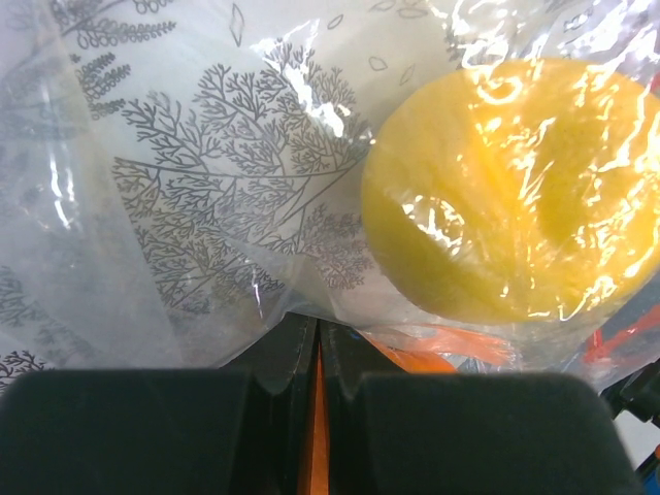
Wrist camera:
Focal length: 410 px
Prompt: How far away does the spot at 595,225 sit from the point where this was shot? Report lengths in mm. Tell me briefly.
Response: Looking through the camera, the spot at 595,225 is about 93 millimeters away.

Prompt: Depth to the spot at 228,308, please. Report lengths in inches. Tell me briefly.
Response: Measured from the camera, the spot at 228,308 is 5.2 inches away.

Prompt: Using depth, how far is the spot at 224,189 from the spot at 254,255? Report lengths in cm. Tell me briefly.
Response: Going straight from the spot at 224,189 to the spot at 254,255 covers 2.6 centimeters.

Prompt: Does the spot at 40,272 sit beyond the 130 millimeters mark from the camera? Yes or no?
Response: no

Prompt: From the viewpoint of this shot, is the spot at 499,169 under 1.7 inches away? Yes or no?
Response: no

